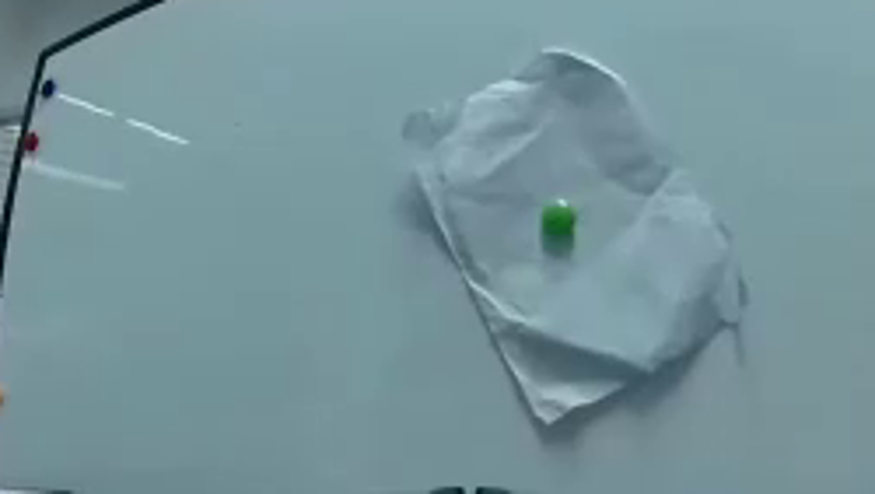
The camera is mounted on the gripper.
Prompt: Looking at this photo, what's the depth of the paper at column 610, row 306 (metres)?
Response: 0.412

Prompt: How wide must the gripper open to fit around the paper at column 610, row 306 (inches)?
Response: 8.1

